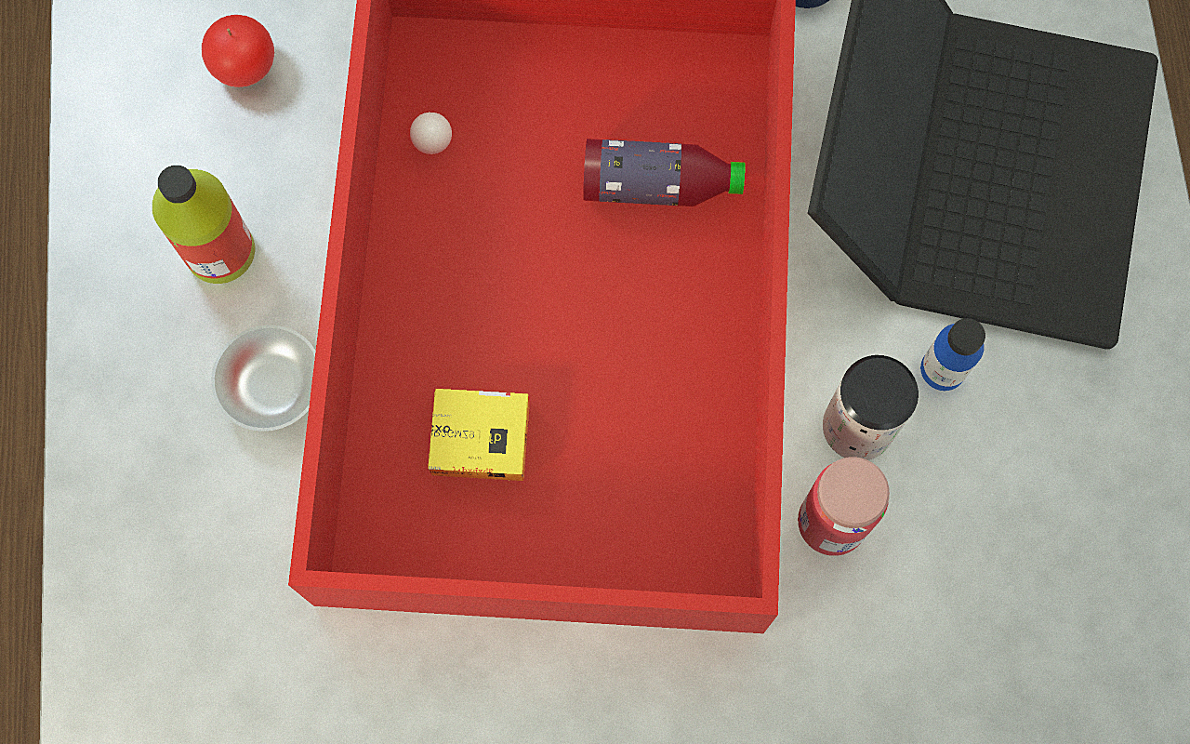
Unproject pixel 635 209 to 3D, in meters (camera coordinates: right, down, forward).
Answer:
(0.039, -0.155, 1.509)

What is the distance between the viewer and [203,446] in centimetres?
144.8

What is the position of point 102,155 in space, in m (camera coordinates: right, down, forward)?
(-0.477, -0.209, 1.531)

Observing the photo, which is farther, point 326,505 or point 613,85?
point 613,85

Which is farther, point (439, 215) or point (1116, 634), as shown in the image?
point (439, 215)

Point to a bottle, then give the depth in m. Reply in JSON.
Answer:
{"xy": [953, 354], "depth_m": 1.381}

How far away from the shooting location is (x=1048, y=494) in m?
1.432

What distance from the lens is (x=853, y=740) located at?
1371 mm

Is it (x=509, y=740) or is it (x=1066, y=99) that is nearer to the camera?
(x=509, y=740)

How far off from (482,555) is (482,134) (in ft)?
1.352

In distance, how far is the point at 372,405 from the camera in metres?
1.455

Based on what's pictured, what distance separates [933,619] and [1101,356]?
0.297 metres

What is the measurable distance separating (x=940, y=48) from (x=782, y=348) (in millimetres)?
390

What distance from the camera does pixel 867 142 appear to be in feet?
4.608

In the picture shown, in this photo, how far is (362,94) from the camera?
1426 millimetres

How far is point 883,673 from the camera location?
138.7 cm

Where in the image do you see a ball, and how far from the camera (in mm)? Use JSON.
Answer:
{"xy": [430, 133], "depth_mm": 1492}

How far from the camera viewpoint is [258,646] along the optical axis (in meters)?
1.396

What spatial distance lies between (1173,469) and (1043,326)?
173 millimetres
